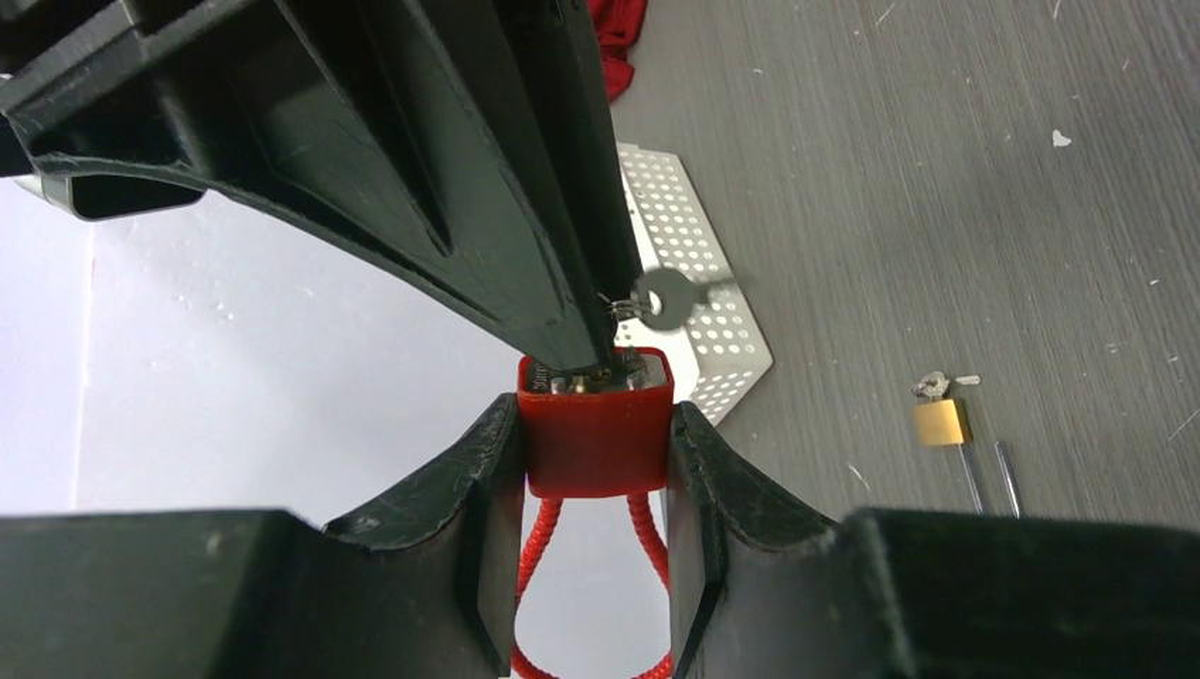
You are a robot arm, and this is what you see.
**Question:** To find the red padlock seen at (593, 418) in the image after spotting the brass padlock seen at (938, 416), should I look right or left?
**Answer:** left

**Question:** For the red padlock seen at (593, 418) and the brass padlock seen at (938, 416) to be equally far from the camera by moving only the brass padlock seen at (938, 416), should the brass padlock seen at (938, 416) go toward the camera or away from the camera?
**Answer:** toward the camera

